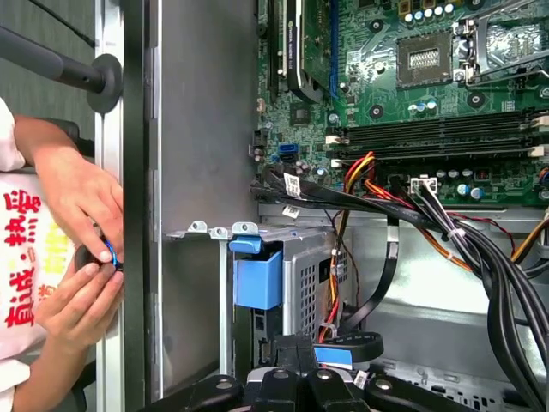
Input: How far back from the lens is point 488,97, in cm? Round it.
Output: In this image, the depth of point 488,97 is roughly 25 centimetres.
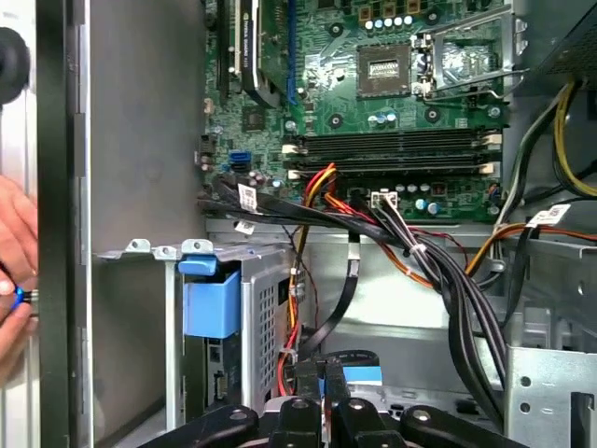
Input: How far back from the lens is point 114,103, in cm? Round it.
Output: In this image, the depth of point 114,103 is roughly 23 centimetres.
